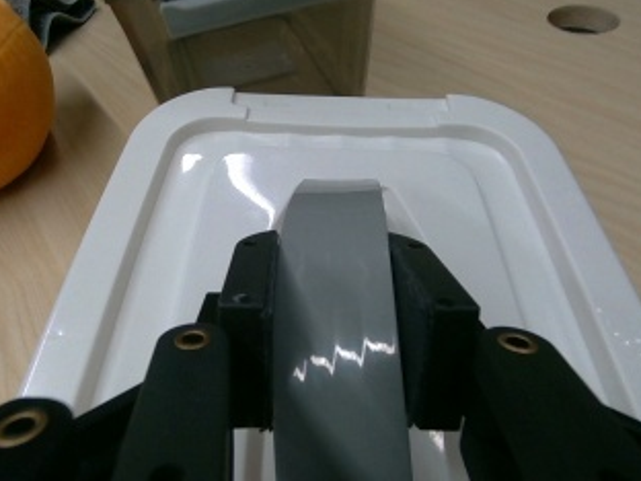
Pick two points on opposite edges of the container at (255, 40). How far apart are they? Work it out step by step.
Physical size ~ 13.1 cm
Edges: (132, 45), (368, 45)
Size in pixels = 368 - 132 = 236 px
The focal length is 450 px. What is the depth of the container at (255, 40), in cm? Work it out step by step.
Distance = focal length * physical size / size in pixels = 450 * 13.1 / 236 = 25.0 cm
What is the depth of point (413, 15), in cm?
38.0
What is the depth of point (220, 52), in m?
0.230
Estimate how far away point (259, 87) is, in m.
0.257
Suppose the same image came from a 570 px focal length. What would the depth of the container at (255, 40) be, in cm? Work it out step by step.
Distance = focal length * physical size / size in pixels = 570 * 13.1 / 236 = 31.6 cm
